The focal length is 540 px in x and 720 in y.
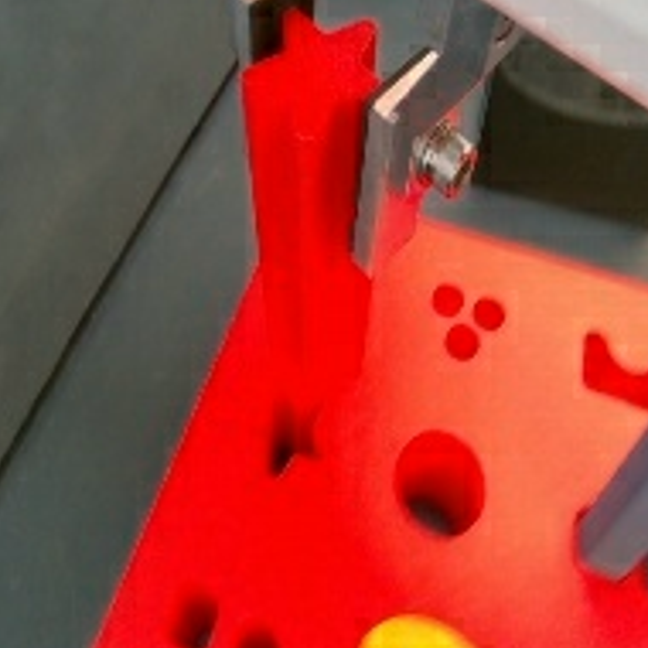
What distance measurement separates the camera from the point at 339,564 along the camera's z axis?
20.9 cm

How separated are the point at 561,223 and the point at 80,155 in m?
0.32

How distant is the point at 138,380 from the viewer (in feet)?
1.00

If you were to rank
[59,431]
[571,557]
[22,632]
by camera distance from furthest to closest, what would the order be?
[59,431] → [22,632] → [571,557]

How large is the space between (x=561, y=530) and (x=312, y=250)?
14.7cm

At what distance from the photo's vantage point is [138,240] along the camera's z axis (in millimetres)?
356

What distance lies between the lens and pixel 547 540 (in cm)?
21.5

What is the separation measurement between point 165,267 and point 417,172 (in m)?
0.26

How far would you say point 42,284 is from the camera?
0.30 meters

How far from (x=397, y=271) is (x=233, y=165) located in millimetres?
170

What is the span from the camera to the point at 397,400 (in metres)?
0.24

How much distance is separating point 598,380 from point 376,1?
0.36 m

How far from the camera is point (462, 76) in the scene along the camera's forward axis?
11.5 centimetres

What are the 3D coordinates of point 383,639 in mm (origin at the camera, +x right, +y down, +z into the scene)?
(16, 64, 149)

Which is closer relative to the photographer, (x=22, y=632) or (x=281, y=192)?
(x=281, y=192)

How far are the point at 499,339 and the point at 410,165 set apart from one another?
0.16 m

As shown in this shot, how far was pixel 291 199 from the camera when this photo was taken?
4.91 inches

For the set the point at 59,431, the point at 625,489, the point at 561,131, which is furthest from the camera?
the point at 561,131

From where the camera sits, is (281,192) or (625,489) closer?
(281,192)

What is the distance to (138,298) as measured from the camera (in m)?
0.33

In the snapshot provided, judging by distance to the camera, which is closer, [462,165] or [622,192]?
[462,165]

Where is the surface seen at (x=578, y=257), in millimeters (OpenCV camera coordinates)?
(164, -33, 355)

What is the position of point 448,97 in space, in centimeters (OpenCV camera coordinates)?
(2.7, -3.7, 11.6)
